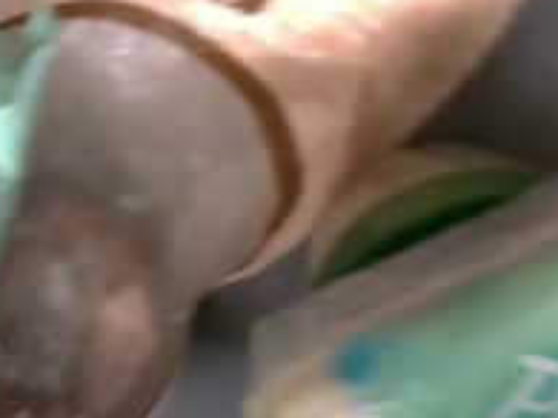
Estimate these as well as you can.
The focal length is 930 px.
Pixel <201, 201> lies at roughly 20.4cm from the camera.
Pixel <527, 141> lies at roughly 20.9cm from the camera.
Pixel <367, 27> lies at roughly 20.0cm from the camera.
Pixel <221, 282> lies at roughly 21.3cm from the camera.
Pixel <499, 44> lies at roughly 20.5cm from the camera.
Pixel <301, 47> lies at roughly 20.1cm from the camera.
